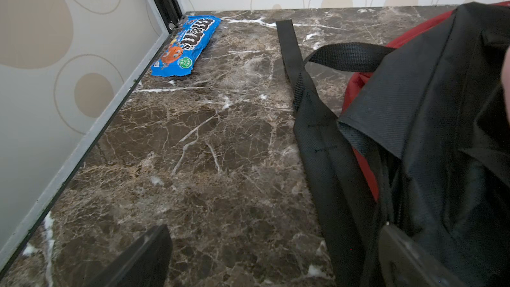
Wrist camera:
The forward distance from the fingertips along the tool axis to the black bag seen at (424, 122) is 60 millimeters.
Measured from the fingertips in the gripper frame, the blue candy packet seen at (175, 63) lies 127 millimeters to the left, 15 millimeters up and 216 millimeters forward.
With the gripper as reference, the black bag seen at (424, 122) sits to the right.
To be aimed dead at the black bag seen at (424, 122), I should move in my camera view up.
